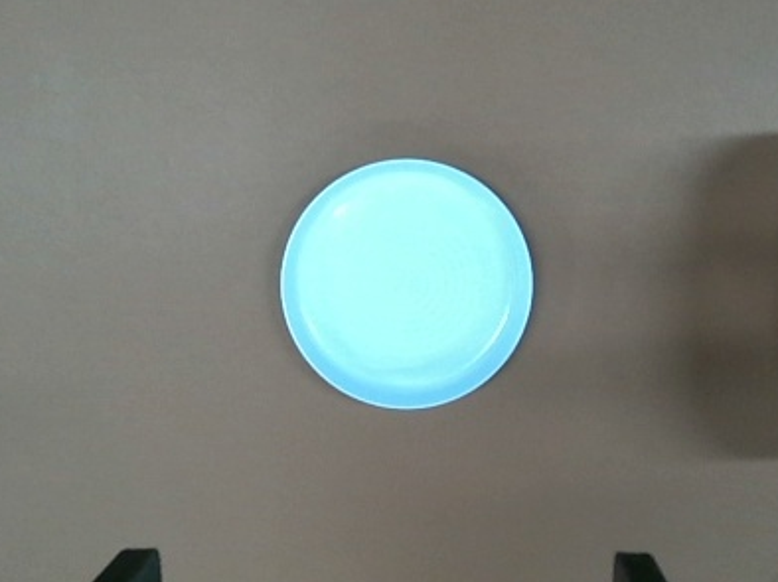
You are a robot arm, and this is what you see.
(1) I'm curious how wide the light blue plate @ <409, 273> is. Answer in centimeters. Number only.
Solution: 18.5
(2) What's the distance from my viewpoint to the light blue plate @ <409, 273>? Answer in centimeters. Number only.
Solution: 57.1
